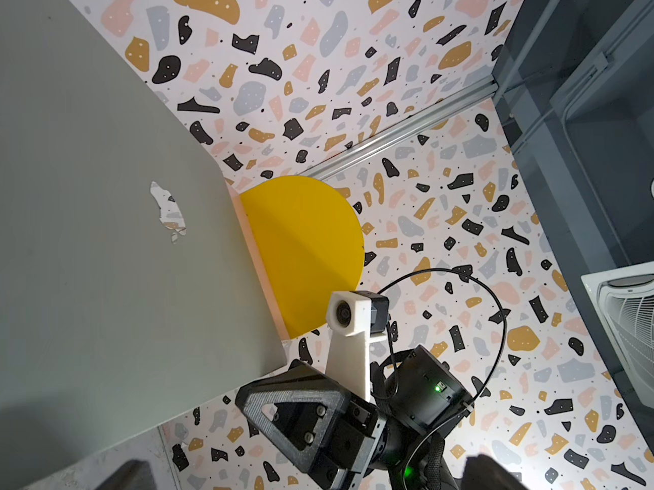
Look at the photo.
> How far forward until the jaws are level with the laptop lid seen at (14, 203)?
(A) 0.04 meters (B) 0.02 meters (C) 0.01 meters
A
> how far sideways is the laptop lid seen at (14, 203) from the tool tip
(A) right 0.09 meters (B) left 0.09 meters
B
